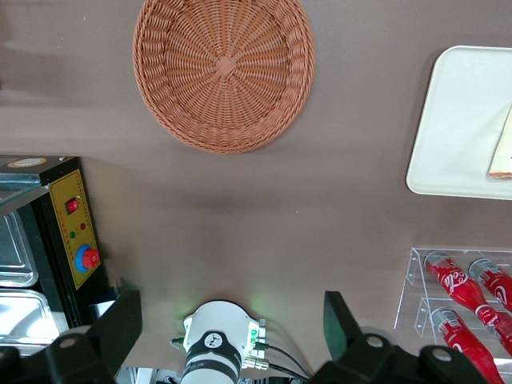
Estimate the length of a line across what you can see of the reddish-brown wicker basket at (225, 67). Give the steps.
True size ≈ 28.6 cm
Edge pixels: (136, 76), (312, 76)
Apparent size = 312 − 136 = 176 px
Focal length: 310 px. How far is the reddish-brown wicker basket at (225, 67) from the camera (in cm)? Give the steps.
Depth = focal length × true size / apparent size = 310 × 28.6 / 176 = 50.4 cm
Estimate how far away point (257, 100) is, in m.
0.55
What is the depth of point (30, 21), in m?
0.54
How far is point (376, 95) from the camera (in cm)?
54.8
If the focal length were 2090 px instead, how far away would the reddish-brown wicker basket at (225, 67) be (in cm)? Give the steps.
Depth = focal length × true size / apparent size = 2090 × 28.6 / 176 = 339.6 cm
